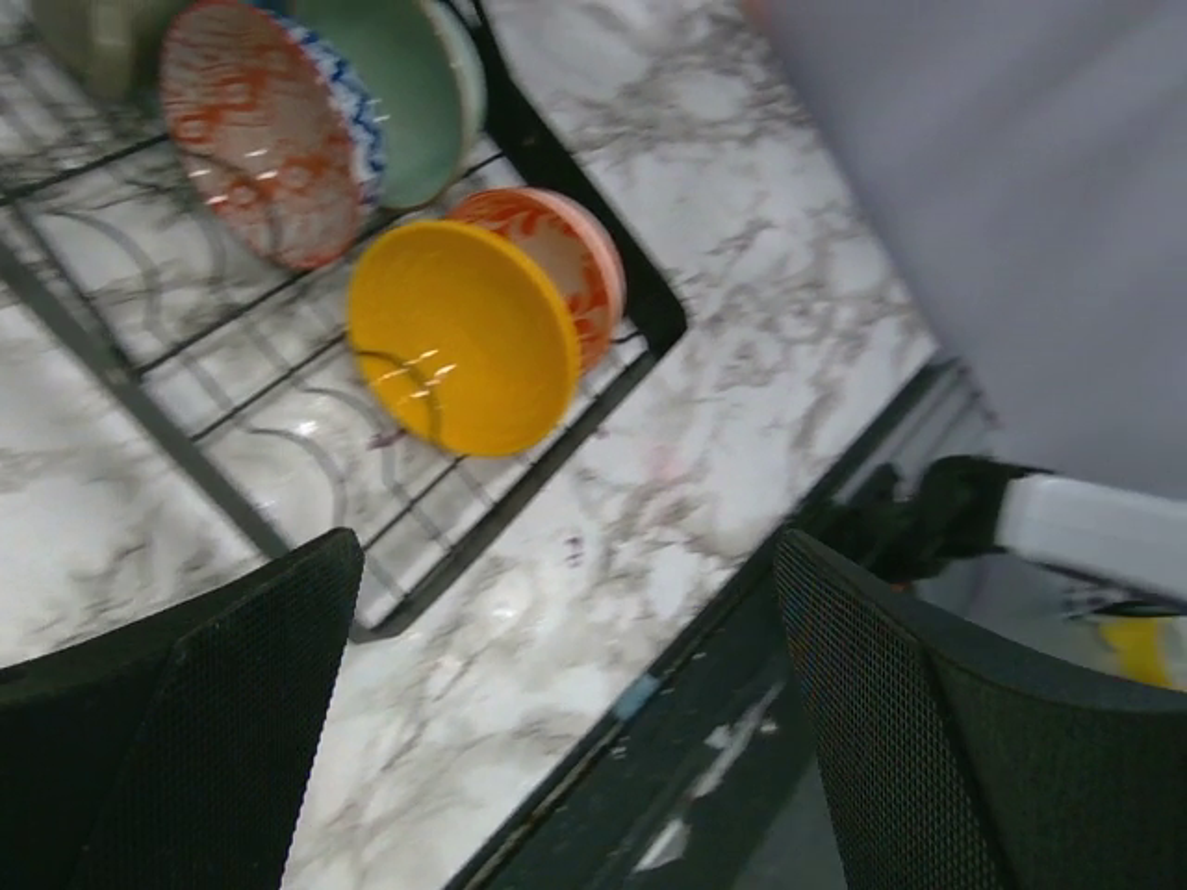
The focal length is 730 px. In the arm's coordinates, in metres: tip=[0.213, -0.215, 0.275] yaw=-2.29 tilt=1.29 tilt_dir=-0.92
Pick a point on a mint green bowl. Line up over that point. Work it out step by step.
Mint green bowl: pixel (390, 38)
Going straight down, the gripper lands at: (289, 648)
Offset right in the image ≈ -0.014 m (as if seen from straight overhead; perspective puts the point's pixel right of the landing spot)
Offset up in the image ≈ 0.284 m
Image right, in the arm's axes = (cos(yaw), sin(yaw)) = (cos(-2.29), sin(-2.29)) = (-0.659, -0.752)
Image up, in the arm's axes = (-sin(yaw), cos(yaw)) = (0.752, -0.659)
Move = offset right * image right + offset up * image up = -0.014 * (-0.659, -0.752) + 0.284 * (0.752, -0.659) = (0.223, -0.177) m
New position = tip + move = (0.213, -0.215) + (0.223, -0.177) = (0.436, -0.392) m
Length of the move = sqrt(0.223^2 + (-0.177)^2) = 0.285 m
Lined up to begin with (within 0.02 m)? 0.285 >= 0.02, so no
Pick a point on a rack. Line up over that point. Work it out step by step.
Rack: pixel (216, 343)
Going straight down, the gripper lands at: (289, 648)
Offset right in the image ≈ -0.057 m
Offset up in the image ≈ 0.146 m
Image right, in the arm's axes = (cos(yaw), sin(yaw)) = (cos(-2.29), sin(-2.29)) = (-0.659, -0.752)
Image up, in the arm's axes = (-sin(yaw), cos(yaw)) = (0.752, -0.659)
Move = offset right * image right + offset up * image up = -0.057 * (-0.659, -0.752) + 0.146 * (0.752, -0.659) = (0.147, -0.053) m
New position = tip + move = (0.213, -0.215) + (0.147, -0.053) = (0.360, -0.268) m
Length of the move = sqrt(0.147^2 + (-0.053)^2) = 0.156 m
Lined up to begin with (within 0.02 m)? 0.156 >= 0.02, so no
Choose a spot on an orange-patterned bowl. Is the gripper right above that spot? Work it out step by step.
Orange-patterned bowl: pixel (522, 214)
Going straight down, the gripper lands at: (289, 648)
Offset right in the image ≈ 0.060 m
Offset up in the image ≈ 0.207 m
Image right, in the arm's axes = (cos(yaw), sin(yaw)) = (cos(-2.29), sin(-2.29)) = (-0.659, -0.752)
Image up, in the arm's axes = (-sin(yaw), cos(yaw)) = (0.752, -0.659)
Move = offset right * image right + offset up * image up = 0.060 * (-0.659, -0.752) + 0.207 * (0.752, -0.659) = (0.116, -0.182) m
New position = tip + move = (0.213, -0.215) + (0.116, -0.182) = (0.329, -0.397) m
Length of the move = sqrt(0.116^2 + (-0.182)^2) = 0.216 m
Lined up (within 0.02 m)? 0.216 >= 0.02, so no
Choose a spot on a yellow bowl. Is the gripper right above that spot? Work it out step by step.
Yellow bowl: pixel (464, 334)
Going straight down, the gripper lands at: (289, 648)
Offset right in the image ≈ 0.051 m
Offset up in the image ≈ 0.153 m
Image right, in the arm's axes = (cos(yaw), sin(yaw)) = (cos(-2.29), sin(-2.29)) = (-0.659, -0.752)
Image up, in the arm's axes = (-sin(yaw), cos(yaw)) = (0.752, -0.659)
Move = offset right * image right + offset up * image up = 0.051 * (-0.659, -0.752) + 0.153 * (0.752, -0.659) = (0.081, -0.139) m
New position = tip + move = (0.213, -0.215) + (0.081, -0.139) = (0.294, -0.354) m
Length of the move = sqrt(0.081^2 + (-0.139)^2) = 0.161 m
Lined up (within 0.02 m)? 0.161 >= 0.02, so no
